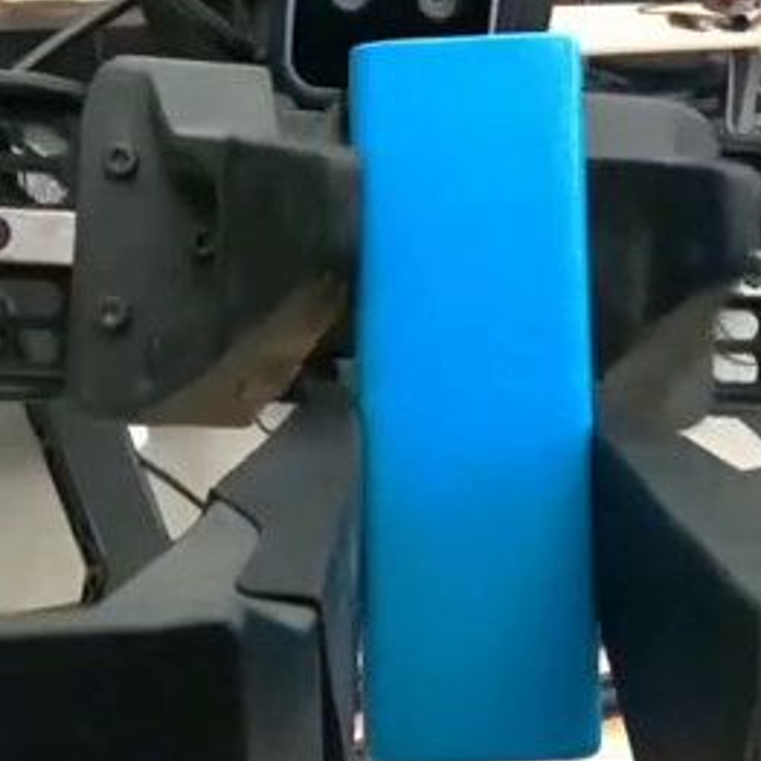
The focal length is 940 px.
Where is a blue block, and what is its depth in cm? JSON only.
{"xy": [471, 320], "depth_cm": 9.4}
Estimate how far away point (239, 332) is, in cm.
11.2
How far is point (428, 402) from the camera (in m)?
0.093
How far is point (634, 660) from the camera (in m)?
0.084
